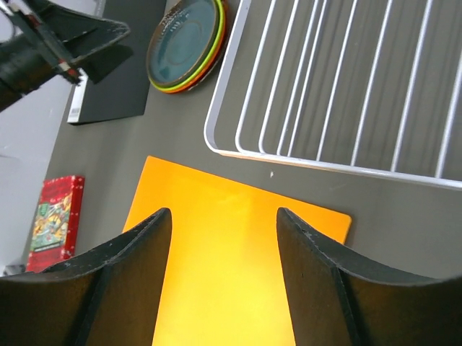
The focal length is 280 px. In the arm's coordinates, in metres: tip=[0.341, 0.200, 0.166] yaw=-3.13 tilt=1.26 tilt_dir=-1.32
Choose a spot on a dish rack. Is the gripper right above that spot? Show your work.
Dish rack: pixel (349, 89)
Spot straight below the gripper: (316, 236)
Error right in the image ~ 0.048 m
Error up in the image ~ 0.136 m
Image right, in the arm's axes = (cos(yaw), sin(yaw)) = (cos(-3.13), sin(-3.13)) = (-1.000, -0.012)
Image up, in the arm's axes = (-sin(yaw), cos(yaw)) = (0.012, -1.000)
Move = error right * image right + error up * image up = 0.048 * (-1.000, -0.012) + 0.136 * (0.012, -1.000) = (-0.046, -0.137) m
Goal = tip + move = (0.341, 0.200) + (-0.046, -0.137) = (0.295, 0.063) m
Length of the move = sqrt((-0.046)**2 + (-0.137)**2) = 0.145 m
Lined up (within 0.02 m)? 0.145 >= 0.02, so no
